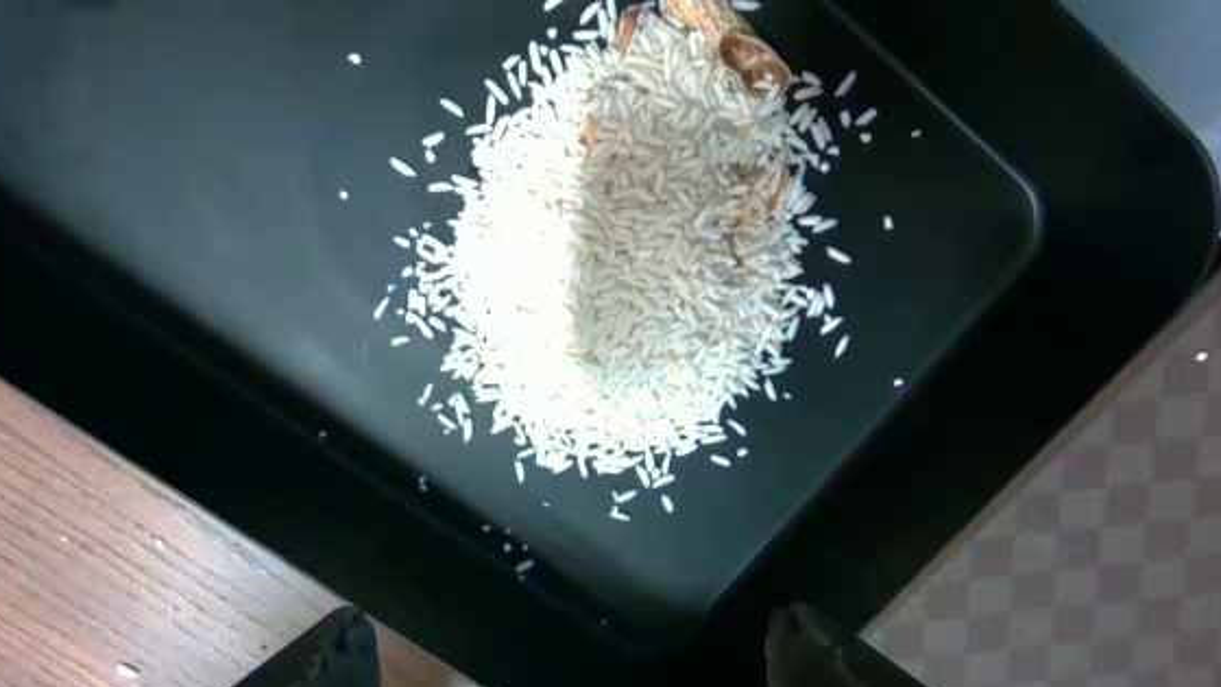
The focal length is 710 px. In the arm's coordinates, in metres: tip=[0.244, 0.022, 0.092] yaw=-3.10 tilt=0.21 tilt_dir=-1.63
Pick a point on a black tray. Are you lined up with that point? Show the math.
Black tray: at (153, 131)
Spot straight below the gripper: (556, 427)
Gap right in the picture: about -0.101 m
Gap up in the picture: about 0.075 m
Picture right, in the arm's axes = (cos(yaw), sin(yaw)) = (cos(-3.10), sin(-3.10)) = (-0.999, -0.042)
Picture up, in the arm's axes = (-sin(yaw), cos(yaw)) = (0.042, -0.999)
Move = gap right * picture right + gap up * picture up = -0.101 * (-0.999, -0.042) + 0.075 * (0.042, -0.999) = (0.104, -0.071) m
Goal = tip + move = (0.244, 0.022) + (0.104, -0.071) = (0.348, -0.049) m
Distance to move = sqrt(0.104^2 + (-0.071)^2) = 0.126 m
Lined up (within 0.02 m)? 0.126 >= 0.02, so no
